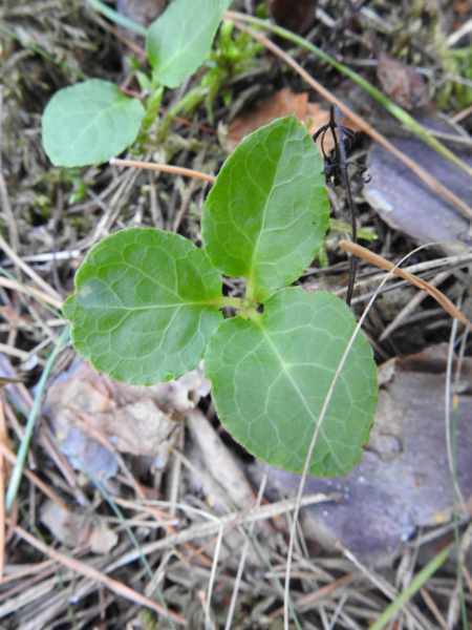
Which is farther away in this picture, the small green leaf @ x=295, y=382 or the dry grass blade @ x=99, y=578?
The dry grass blade.
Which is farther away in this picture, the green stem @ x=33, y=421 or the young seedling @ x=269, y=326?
The green stem.
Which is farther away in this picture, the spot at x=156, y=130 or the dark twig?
The spot at x=156, y=130.
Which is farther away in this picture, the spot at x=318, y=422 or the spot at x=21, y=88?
The spot at x=21, y=88.
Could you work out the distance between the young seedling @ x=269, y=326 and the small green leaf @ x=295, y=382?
13 mm.
